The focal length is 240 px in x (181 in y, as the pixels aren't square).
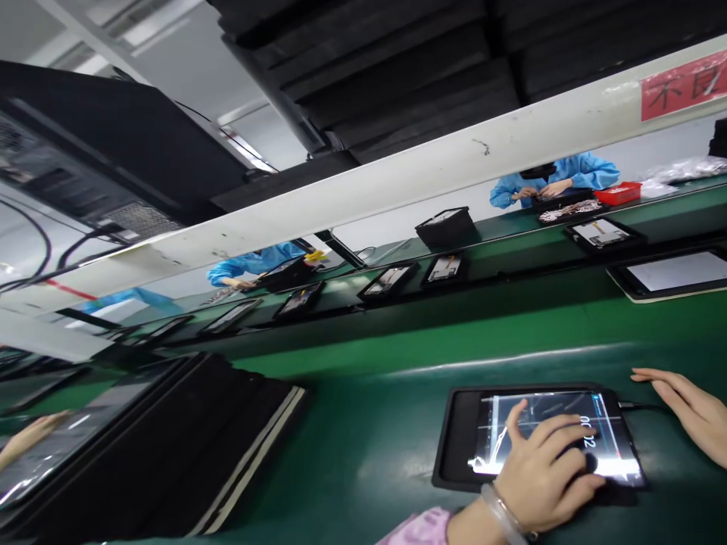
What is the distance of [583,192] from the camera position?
73.2 centimetres

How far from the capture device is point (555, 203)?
0.809 meters

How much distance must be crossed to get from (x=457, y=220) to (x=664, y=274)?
806mm

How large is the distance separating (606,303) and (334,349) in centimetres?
69.3

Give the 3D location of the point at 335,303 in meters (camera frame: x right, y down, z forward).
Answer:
(-0.093, 0.157, 1.091)

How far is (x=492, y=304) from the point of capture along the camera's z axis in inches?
20.23

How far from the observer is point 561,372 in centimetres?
29.5

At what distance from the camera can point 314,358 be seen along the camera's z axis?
2.487 ft

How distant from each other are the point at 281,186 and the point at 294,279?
1.350 meters

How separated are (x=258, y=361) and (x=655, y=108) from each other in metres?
1.020

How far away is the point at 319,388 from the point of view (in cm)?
66.7

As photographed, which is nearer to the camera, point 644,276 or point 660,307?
point 660,307

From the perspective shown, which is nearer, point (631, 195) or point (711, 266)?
point (711, 266)

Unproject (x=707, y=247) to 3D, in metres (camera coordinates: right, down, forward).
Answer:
(0.727, -0.078, 0.251)

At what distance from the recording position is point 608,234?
46.1 centimetres

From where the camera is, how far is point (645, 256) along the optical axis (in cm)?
34.1

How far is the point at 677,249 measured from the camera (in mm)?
297

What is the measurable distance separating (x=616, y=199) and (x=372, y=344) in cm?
101.5

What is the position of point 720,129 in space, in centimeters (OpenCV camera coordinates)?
(123.9, -74.2, 38.3)

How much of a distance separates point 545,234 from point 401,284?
0.573 meters

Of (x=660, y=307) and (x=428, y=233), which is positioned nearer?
(x=660, y=307)
